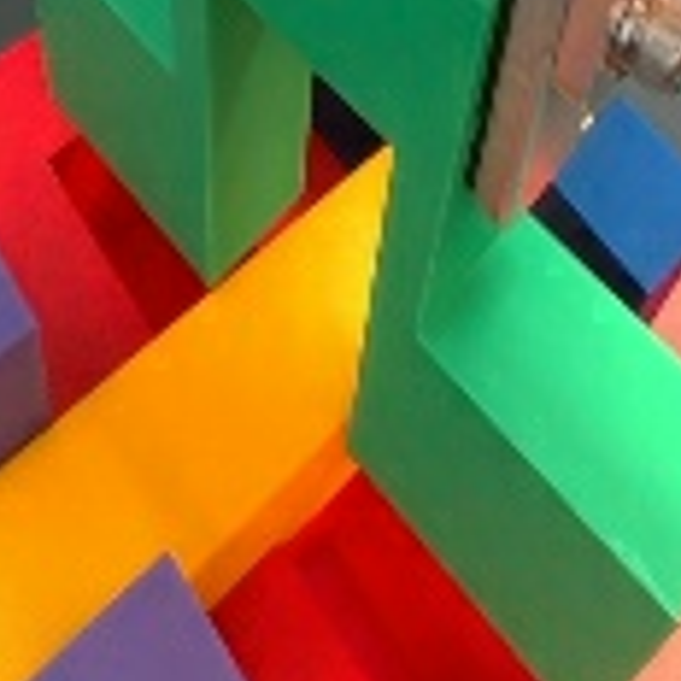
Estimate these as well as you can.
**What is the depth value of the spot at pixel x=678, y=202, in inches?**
8.1in from the camera.

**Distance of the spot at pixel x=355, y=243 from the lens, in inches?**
Roughly 8.7in from the viewpoint.

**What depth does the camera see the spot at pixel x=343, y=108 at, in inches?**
It's about 10.1in away.

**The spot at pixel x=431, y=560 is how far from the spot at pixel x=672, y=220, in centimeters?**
8.7cm

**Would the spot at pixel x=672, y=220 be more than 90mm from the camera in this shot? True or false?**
true

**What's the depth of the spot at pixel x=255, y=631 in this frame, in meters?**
The camera is 0.210m from the spot at pixel x=255, y=631.

